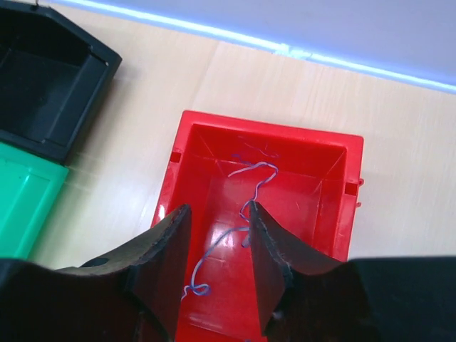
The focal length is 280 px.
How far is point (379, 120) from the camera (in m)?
0.251
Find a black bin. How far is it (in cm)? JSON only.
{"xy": [58, 70], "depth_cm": 31.5}
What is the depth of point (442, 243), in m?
0.218
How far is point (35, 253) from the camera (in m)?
0.268
